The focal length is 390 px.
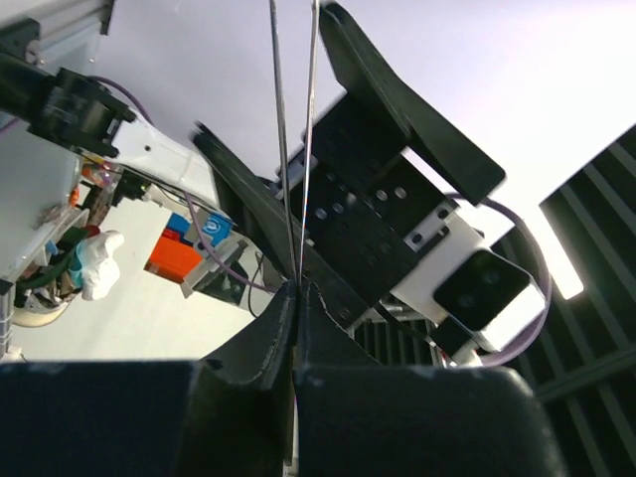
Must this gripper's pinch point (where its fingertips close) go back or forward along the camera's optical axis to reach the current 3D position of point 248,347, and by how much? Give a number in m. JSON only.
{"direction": "back", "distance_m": 0.066}

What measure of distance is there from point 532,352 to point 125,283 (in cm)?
253.8

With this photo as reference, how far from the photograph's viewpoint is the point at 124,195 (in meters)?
1.47

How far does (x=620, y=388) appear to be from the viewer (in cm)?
171.9

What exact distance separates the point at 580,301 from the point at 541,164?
159.5 cm

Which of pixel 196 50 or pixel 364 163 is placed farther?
pixel 196 50

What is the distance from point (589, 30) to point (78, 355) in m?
2.64

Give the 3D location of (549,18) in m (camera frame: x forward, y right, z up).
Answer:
(0.616, 0.372, 0.358)

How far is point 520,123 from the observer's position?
73.1 cm

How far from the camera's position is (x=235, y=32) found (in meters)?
0.66

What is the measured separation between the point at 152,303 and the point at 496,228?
7.731ft

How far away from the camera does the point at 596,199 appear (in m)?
2.21

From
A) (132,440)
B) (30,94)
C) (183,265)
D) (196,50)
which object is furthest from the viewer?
(183,265)

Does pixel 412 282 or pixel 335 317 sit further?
pixel 412 282

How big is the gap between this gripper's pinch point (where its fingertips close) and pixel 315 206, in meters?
0.08

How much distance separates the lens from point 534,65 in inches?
26.06

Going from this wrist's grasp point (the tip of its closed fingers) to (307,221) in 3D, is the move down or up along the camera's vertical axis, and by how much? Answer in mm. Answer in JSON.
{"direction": "up", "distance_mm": 30}

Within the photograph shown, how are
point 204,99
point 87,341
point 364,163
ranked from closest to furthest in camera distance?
1. point 364,163
2. point 204,99
3. point 87,341

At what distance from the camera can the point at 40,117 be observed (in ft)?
1.36

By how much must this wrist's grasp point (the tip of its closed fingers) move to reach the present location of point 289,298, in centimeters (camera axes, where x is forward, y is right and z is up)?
(-2.9, -0.3, 0.0)

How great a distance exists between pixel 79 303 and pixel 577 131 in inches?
103.18

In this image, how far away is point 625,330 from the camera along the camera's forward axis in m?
1.76

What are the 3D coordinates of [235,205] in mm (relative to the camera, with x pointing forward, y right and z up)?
(213, -44, 21)

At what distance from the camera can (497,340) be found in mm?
198

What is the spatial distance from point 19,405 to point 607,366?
2.22 m

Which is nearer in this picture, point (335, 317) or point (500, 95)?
point (335, 317)

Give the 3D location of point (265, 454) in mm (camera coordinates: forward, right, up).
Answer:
(65, -8, -36)
